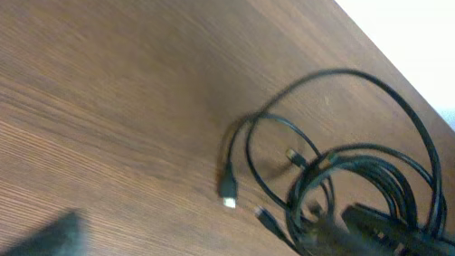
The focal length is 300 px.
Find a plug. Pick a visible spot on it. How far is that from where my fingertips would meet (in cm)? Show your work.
Where the fingertips would meet: at (200, 226), depth ≈ 9.5 cm
Plug: at (227, 185), depth ≈ 35.9 cm
Ahead = object depth − fingertip depth = 35.9 − 9.5 = 26.4 cm
Right of the fingertips ≈ 3.0 cm
Down from the fingertips ≈ 4.3 cm
Straight-line distance = √(ahead² + right² + down²) = √(26.4² + 3.0² + 4.3²) = 26.9 cm
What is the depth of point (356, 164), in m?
0.25
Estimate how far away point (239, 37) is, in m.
0.40
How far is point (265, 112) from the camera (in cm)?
41.1
